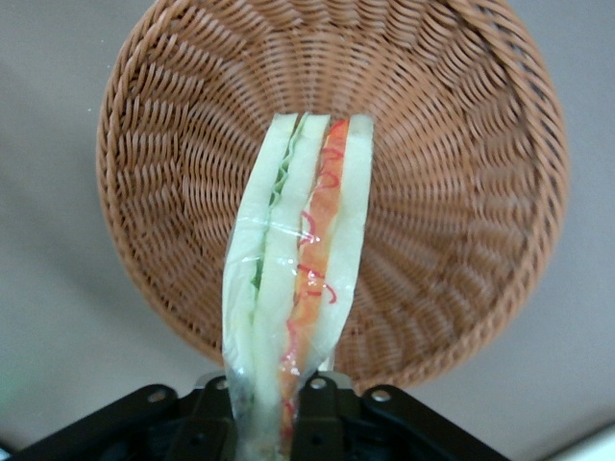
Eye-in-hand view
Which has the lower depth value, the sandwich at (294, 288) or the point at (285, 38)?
The sandwich at (294, 288)
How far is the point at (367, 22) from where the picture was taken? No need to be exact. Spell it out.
Twenty-three centimetres
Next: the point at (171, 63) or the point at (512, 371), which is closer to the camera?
The point at (171, 63)
